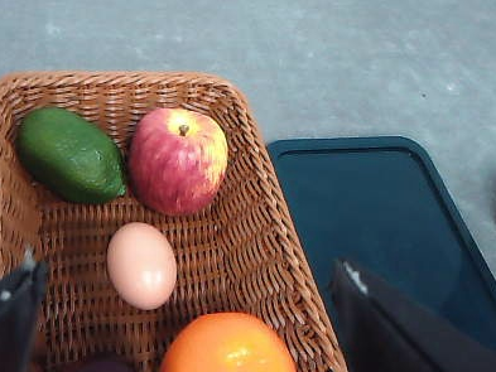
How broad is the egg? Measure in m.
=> Approximately 0.043 meters.
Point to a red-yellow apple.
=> (177, 160)
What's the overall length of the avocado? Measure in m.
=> Approximately 0.086 meters.
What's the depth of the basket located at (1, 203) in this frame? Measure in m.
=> Approximately 0.350 meters.
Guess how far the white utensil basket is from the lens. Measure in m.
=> The camera can't see the white utensil basket from here.
